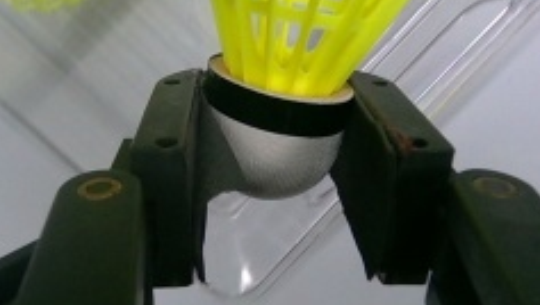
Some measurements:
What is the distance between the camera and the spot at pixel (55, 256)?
Estimated at 6.1 cm.
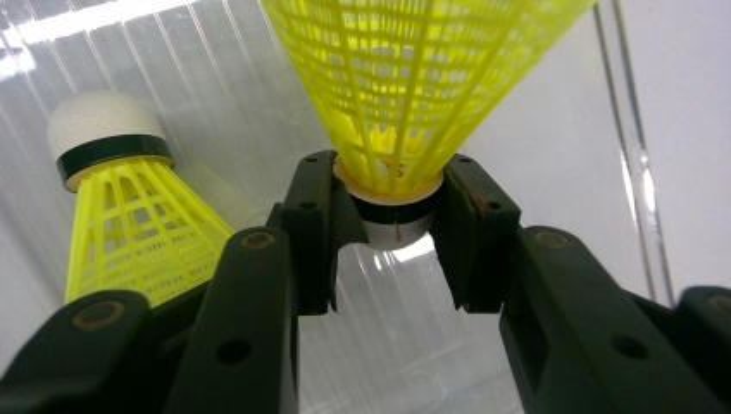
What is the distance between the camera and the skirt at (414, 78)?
Estimated at 6.0 cm.
